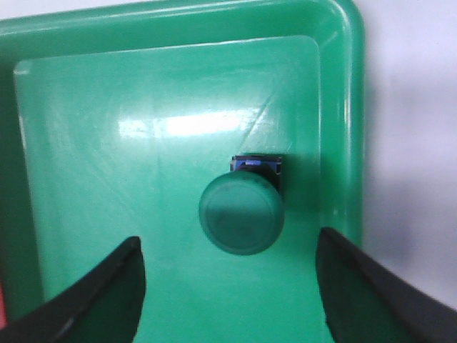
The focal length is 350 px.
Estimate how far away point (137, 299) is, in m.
0.10
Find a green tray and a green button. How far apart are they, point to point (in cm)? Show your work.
Green tray: pixel (140, 98), depth ~ 24.0 cm
Green button: pixel (241, 209), depth ~ 15.4 cm
Offset in the image plane ~ 9.2 cm
Depth offset = 24.0 - 15.4 = 8.6 cm
Total distance = sqrt(offset in the image plane**2 + depth offset**2) = sqrt(9.2**2 + 8.6**2) = 12.6 cm
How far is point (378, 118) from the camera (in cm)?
20.8
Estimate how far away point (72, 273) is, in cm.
26.5
